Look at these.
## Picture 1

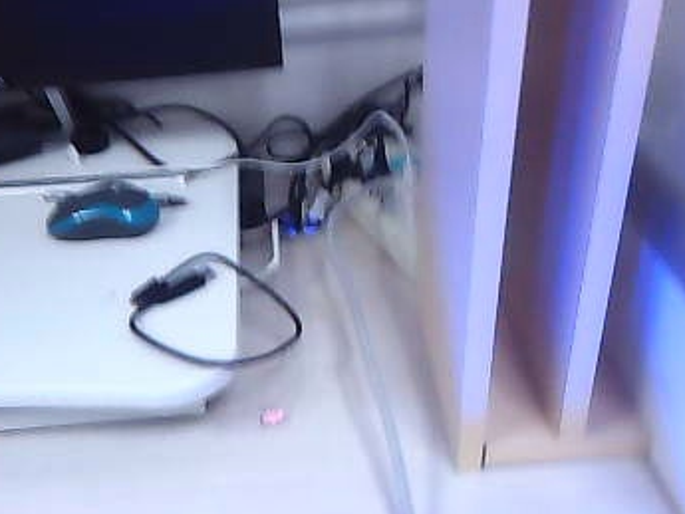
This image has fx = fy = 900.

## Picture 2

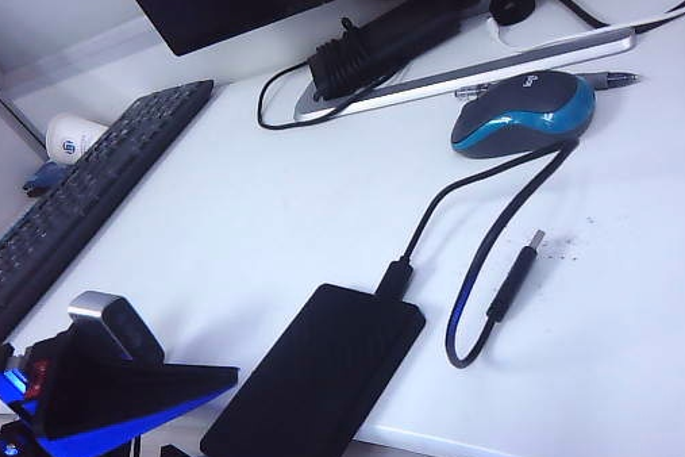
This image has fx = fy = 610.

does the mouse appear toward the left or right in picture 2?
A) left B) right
B) right
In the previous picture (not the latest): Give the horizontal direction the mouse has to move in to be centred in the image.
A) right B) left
A) right
